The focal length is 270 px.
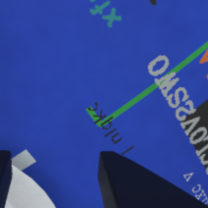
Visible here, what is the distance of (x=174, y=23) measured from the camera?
0.542ft

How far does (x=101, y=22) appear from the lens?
0.158 m

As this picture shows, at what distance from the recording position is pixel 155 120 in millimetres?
183

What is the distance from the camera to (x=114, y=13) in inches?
6.19

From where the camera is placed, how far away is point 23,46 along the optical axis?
15.4 centimetres

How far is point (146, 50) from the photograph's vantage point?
0.167m
